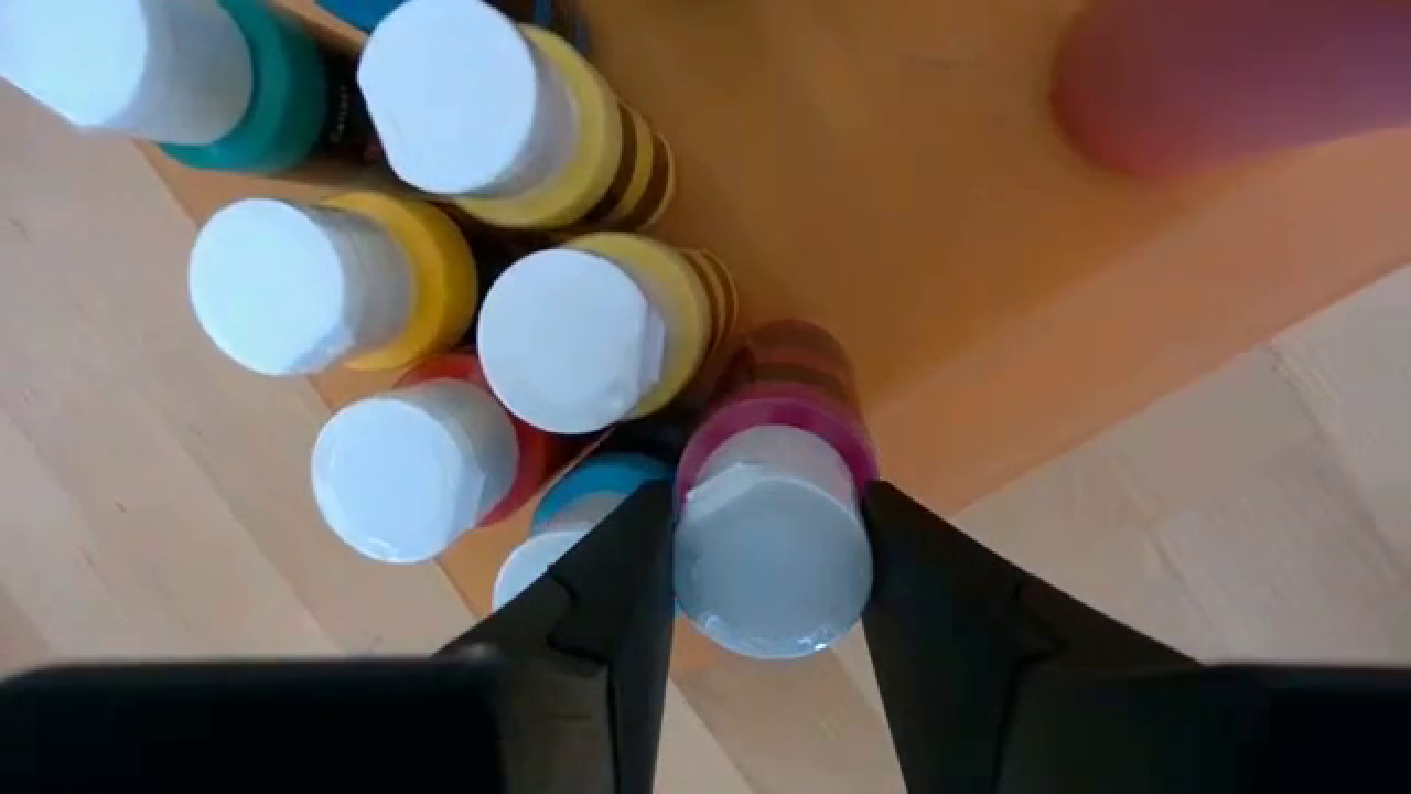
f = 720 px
(1) Copying the photo's arrangement of the small magenta paint bottle at column 777, row 470 and the white cap at column 413, row 451 onto a shelf, which side would the white cap at column 413, row 451 occupy, left or right?
Solution: Left
(2) If the small magenta paint bottle at column 777, row 470 were turned to face toward the white cap at column 413, row 451, which way would it face in the image, left or right?
Solution: Left
